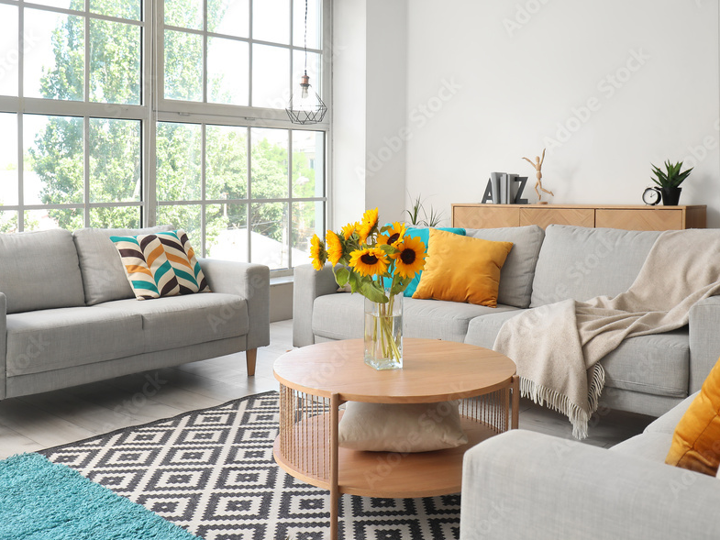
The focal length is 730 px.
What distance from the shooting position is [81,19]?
4292mm

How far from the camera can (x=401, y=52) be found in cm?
599

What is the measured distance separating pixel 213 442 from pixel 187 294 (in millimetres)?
1149

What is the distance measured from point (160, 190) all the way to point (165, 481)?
2.73m

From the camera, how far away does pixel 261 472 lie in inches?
100

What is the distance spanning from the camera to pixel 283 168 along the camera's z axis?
5660 millimetres

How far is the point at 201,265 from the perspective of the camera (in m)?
4.05

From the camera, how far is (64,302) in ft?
11.5

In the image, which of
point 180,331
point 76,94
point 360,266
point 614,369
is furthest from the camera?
point 76,94

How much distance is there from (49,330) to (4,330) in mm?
178

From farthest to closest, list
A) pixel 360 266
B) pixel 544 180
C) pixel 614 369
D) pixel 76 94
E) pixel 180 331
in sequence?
pixel 544 180 > pixel 76 94 > pixel 180 331 > pixel 614 369 > pixel 360 266

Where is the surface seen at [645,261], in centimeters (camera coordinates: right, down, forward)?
(128, -4, 331)

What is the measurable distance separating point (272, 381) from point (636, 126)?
9.54 ft

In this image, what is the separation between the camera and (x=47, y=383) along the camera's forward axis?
3024 mm

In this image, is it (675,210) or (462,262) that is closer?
(462,262)

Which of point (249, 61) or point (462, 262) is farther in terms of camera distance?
point (249, 61)

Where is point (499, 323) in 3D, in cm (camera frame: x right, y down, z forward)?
(61, 23, 319)

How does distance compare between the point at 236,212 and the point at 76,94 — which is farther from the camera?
the point at 236,212

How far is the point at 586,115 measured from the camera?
5.03 m

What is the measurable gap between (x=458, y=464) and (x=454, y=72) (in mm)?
4125

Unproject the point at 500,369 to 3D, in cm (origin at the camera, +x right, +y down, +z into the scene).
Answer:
(45, 32, 235)

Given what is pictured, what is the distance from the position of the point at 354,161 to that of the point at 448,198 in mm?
803

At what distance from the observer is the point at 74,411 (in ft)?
10.7
